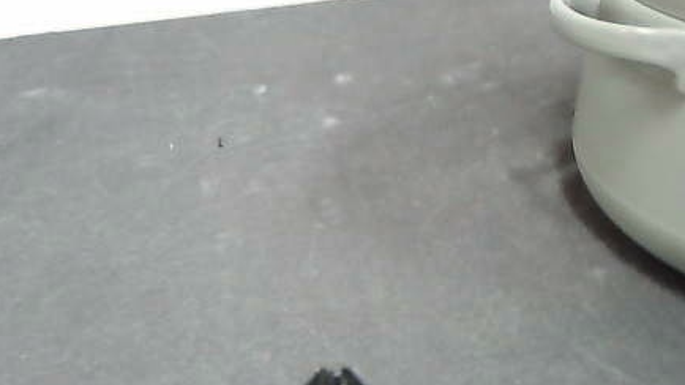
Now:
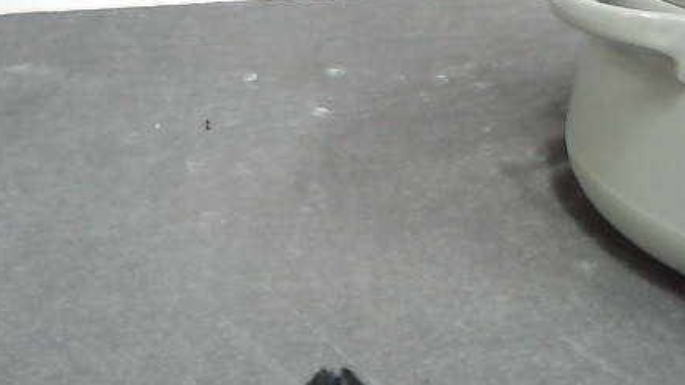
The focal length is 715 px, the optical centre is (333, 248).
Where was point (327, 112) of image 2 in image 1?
[337, 123]
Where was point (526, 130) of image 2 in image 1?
[534, 131]
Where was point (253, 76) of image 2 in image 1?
[262, 88]
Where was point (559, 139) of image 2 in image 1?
[567, 142]
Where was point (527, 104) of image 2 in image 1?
[536, 105]
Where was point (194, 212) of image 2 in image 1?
[211, 234]
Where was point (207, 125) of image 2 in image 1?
[220, 142]
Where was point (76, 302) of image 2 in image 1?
[101, 331]
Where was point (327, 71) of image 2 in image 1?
[336, 79]
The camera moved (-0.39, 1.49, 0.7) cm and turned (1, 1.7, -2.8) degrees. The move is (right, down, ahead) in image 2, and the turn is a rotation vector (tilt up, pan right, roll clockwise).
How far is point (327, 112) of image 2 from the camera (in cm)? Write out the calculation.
Match in image 1: (337, 123)
Lens distortion: small
Without the rotation = (337, 123) rotated by (-1, -1.7, 2.8) degrees = (322, 136)
Shift in y = 136 - 112 = 24 px
Pixels from centre = 136 - 248 = -112 px
Depth = (focal length * move down - pixels from centre * move ahead) / shift = (715 * 1.49 - (-112) * 0.7) / 24 = (1065.35 - (-78.4)) / 24 = 1143.75 / 24 = 47.7 cm
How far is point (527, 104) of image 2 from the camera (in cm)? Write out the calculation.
Match in image 1: (536, 105)
Lens distortion: small
Without the rotation = (536, 105) rotated by (-1, -1.7, 2.8) degrees = (519, 128)
Shift in y = 128 - 104 = 24 px
Pixels from centre = 128 - 248 = -120 px
Depth = (focal length * move down - pixels from centre * move ahead) / shift = (715 * 1.49 - (-120) * 0.7) / 24 = (1065.35 - (-84)) / 24 = 1149.35 / 24 = 47.9 cm
